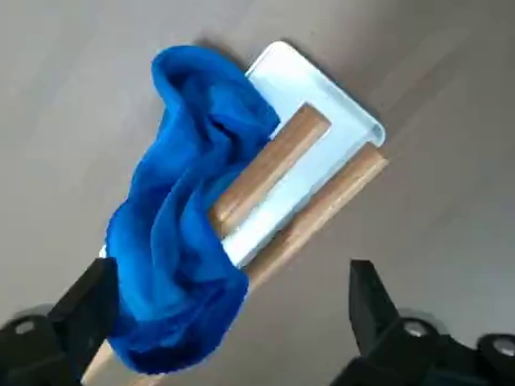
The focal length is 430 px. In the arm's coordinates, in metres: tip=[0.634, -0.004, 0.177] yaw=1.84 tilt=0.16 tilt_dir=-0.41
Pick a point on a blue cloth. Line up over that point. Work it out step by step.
Blue cloth: at (179, 213)
Spot straight below the gripper: (253, 212)
Offset right in the picture: about -0.038 m
Offset up in the picture: about -0.005 m
Picture right, in the arm's axes = (cos(yaw), sin(yaw)) = (cos(1.84), sin(1.84)) = (-0.266, 0.964)
Picture up, in the arm's axes = (-sin(yaw), cos(yaw)) = (-0.964, -0.266)
Move = offset right * picture right + offset up * picture up = -0.038 * (-0.266, 0.964) + (-0.005) * (-0.964, -0.266) = (0.015, -0.035) m
Target = tip + move = (0.634, -0.004) + (0.015, -0.035) = (0.649, -0.039) m
Distance to move = sqrt(0.015^2 + (-0.035)^2) = 0.038 m
Lined up to begin with (within 0.02 m)? 0.038 >= 0.02, so no
